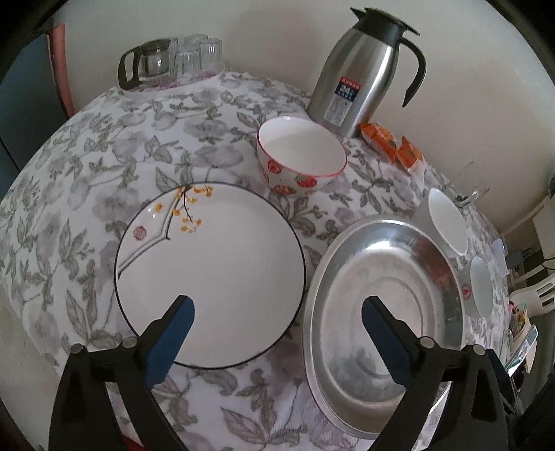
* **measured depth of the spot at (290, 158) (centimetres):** 29.8
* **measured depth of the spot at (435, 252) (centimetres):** 21.2
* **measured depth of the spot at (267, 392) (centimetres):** 16.6
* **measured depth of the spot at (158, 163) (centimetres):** 24.7
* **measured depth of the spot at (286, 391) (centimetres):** 16.9
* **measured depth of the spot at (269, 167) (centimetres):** 22.7
